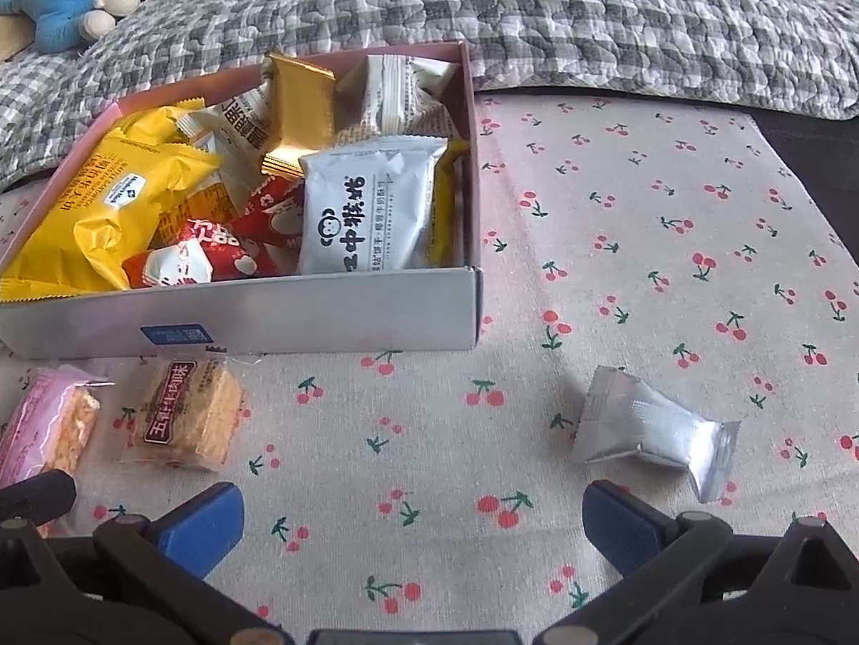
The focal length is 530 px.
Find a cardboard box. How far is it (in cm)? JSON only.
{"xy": [423, 307], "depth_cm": 18.9}
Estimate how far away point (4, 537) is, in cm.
6.9
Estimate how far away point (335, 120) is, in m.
0.25
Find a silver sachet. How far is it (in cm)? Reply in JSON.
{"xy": [629, 417], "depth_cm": 16.7}
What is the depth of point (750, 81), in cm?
28.0
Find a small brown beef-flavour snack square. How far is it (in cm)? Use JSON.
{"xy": [189, 414], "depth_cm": 18.1}
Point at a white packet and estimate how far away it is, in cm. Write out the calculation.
Position in the image: (367, 192)
Opposite edges: (304, 203), (430, 207)
Size in pixels = sqrt((430 - 304)^2 + (207 - 203)^2) = 126 px
Actual size: about 5.0 cm
Depth = focal length * actual size / size in pixels = 530 * 5.0 / 126 = 21.0 cm
